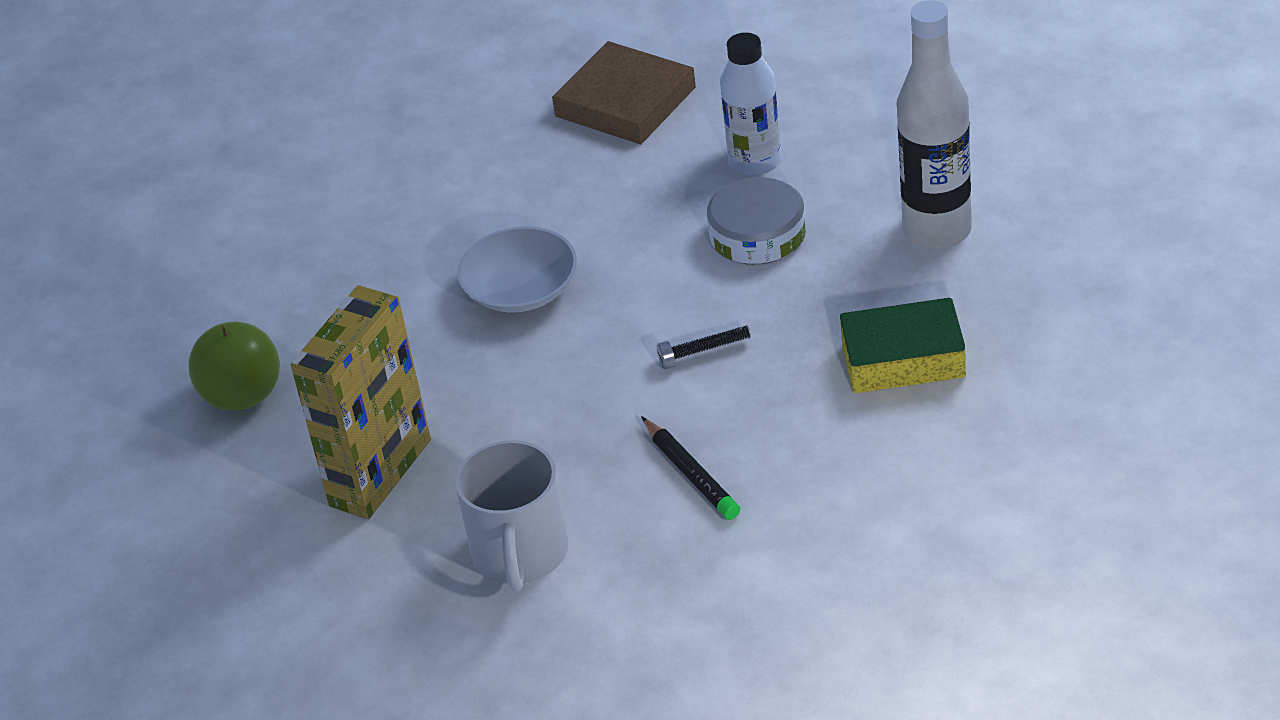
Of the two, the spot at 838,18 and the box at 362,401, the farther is the spot at 838,18.
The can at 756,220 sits 2.27 meters from the camera.
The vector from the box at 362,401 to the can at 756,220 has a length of 0.42 meters.
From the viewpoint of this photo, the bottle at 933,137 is 2.18 meters away.
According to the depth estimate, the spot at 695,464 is 2.09 meters from the camera.
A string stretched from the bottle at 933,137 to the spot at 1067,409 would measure 0.26 meters.
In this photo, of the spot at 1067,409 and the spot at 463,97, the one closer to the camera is the spot at 1067,409.
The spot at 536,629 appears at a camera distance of 2.00 meters.
